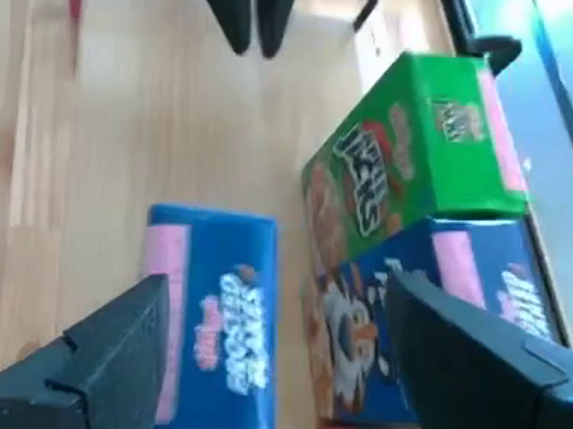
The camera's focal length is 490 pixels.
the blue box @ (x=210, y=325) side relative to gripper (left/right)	left
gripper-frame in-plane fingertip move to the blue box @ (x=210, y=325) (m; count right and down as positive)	-0.02, 0.02
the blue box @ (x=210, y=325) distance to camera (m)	0.14
